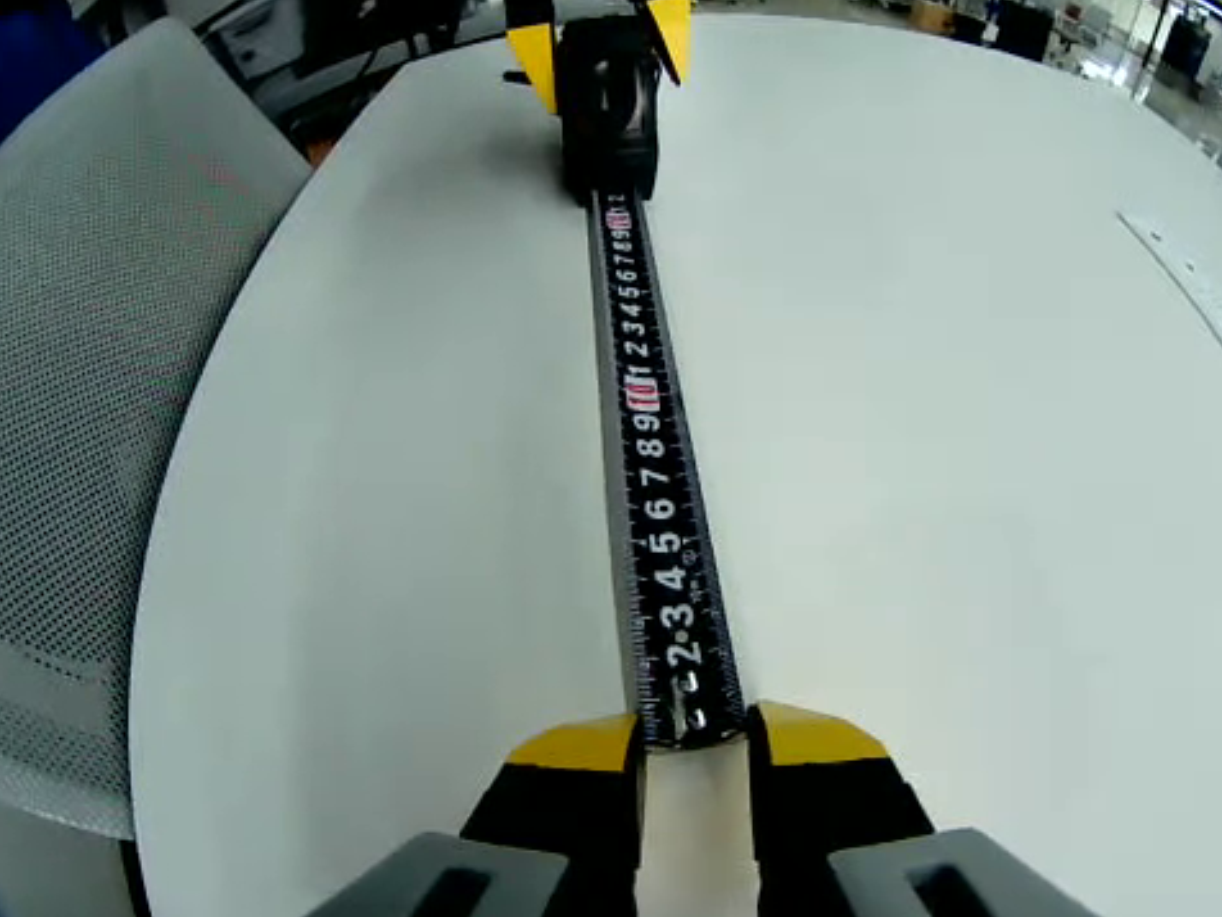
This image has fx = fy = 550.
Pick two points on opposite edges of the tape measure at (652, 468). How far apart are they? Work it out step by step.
Real size ~ 2.4 cm
Edges: (609, 477), (695, 460)
Size in pixels = sqrt((695 - 609)**2 + (477 - 460)**2) = 88 px
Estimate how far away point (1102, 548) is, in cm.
15.0
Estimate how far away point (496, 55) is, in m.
0.416
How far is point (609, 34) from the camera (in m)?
0.189
